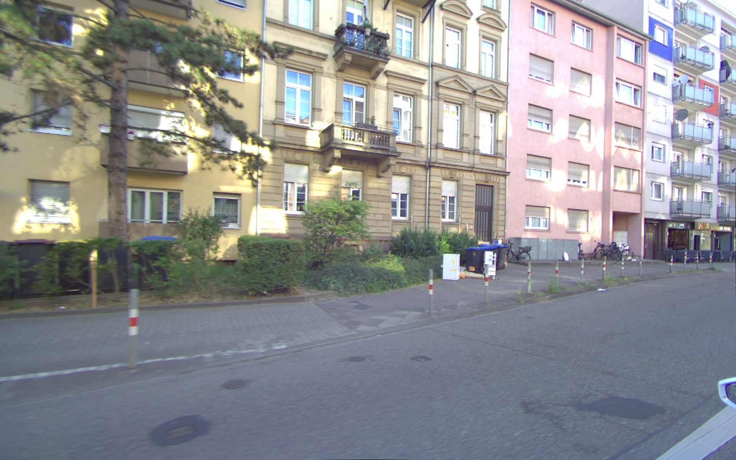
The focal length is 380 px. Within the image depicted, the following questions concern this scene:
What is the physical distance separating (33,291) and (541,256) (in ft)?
70.8

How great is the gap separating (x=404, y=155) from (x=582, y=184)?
13799 millimetres

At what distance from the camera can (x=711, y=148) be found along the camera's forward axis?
3243 cm

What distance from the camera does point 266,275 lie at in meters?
8.21

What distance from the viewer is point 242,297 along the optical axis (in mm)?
8004

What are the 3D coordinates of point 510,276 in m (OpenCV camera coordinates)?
(5.09, 1.55, 13.73)

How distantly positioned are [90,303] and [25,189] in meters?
8.18

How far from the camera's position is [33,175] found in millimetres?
11936

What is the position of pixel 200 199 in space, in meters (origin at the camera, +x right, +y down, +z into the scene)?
(-6.39, -1.18, 14.17)

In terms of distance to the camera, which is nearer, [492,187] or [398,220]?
[398,220]

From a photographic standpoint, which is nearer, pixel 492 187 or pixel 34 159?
pixel 34 159

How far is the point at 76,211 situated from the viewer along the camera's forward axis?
1246 centimetres

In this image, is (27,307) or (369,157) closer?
(27,307)

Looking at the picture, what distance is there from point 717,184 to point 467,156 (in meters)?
28.5

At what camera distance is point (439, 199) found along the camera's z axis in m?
21.5

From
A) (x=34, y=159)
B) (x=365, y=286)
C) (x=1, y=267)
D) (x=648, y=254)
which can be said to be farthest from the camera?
(x=648, y=254)

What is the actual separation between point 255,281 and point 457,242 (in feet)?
35.6

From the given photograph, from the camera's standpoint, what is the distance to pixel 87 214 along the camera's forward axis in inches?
496

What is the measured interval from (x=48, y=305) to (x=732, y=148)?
150 ft

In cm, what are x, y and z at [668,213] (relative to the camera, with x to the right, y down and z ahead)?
(2311, -142, 2928)

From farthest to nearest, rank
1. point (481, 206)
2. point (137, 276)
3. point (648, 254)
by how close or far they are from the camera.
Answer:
point (648, 254), point (481, 206), point (137, 276)

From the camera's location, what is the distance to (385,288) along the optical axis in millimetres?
10533

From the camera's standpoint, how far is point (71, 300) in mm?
6960
